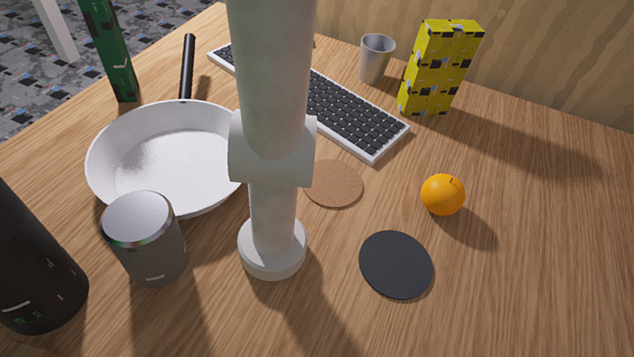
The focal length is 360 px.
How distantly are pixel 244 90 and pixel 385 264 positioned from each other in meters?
0.339

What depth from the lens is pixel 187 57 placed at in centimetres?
66.3

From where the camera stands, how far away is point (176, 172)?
56.6 centimetres

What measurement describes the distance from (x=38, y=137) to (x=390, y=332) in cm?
61.6

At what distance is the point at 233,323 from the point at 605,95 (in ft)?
2.804

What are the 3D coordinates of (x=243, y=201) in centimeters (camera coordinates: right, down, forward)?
(-11.2, 3.5, 54.8)

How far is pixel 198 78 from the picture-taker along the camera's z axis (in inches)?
28.73

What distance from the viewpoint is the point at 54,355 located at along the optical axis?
1.250 ft

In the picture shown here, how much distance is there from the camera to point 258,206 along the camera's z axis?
38.1 centimetres

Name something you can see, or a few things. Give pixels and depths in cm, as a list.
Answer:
- can (145, 238): 37.3 cm
- coaster (395, 265): 50.0 cm
- pan (166, 150): 59.3 cm
- box (438, 66): 63.6 cm

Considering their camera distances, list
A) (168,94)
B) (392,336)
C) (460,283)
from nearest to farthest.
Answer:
(392,336), (460,283), (168,94)

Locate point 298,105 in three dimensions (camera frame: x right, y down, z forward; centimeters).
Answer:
(-1.4, -5.4, 26.6)

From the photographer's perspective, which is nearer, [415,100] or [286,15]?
[286,15]

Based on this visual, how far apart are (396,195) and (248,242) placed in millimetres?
255

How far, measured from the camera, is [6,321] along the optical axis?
0.368m

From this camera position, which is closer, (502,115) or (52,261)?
(52,261)

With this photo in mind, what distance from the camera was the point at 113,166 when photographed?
1.817ft

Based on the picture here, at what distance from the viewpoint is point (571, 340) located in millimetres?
461
